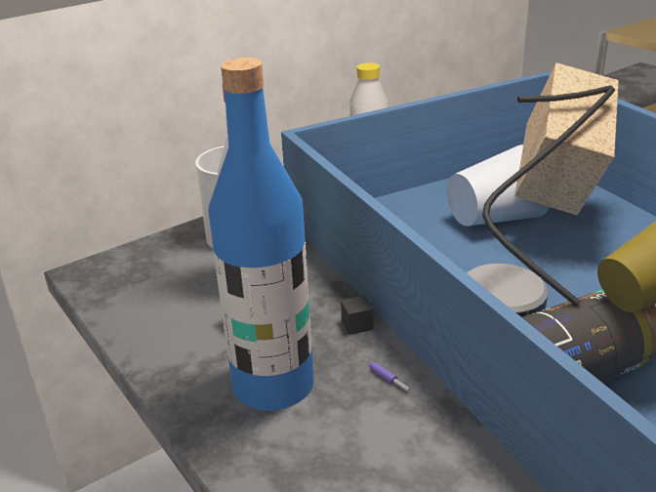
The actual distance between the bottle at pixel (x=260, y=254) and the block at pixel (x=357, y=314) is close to 19 centimeters.
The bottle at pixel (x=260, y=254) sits 58 centimeters from the camera.
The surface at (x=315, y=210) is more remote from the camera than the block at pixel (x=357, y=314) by 12 centimeters.
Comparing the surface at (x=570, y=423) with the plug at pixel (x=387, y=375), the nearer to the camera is the surface at (x=570, y=423).
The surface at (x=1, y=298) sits 198 centimeters from the camera.
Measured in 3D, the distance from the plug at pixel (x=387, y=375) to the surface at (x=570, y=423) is 20 centimeters.
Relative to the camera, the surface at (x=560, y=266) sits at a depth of 84 centimeters.
